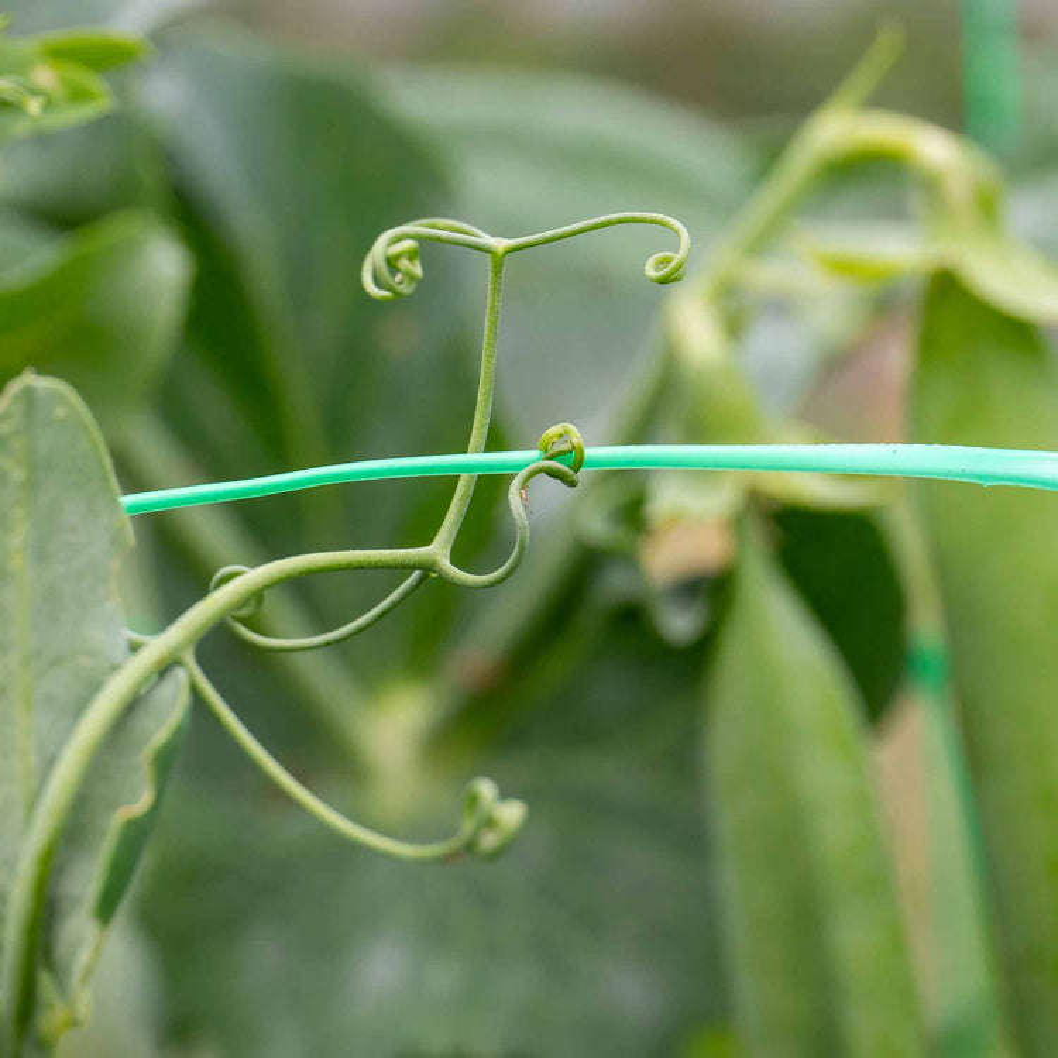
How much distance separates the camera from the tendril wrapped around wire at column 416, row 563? The estimated depth of the tendril wrapped around wire at column 416, row 563 from the camera is 0.141 m.
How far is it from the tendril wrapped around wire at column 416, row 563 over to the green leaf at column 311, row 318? The tendril wrapped around wire at column 416, row 563 and the green leaf at column 311, row 318 are 0.138 m apart.
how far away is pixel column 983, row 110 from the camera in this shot Along the camera's viewing axis, pixel column 983, row 110 is 0.290 m out.
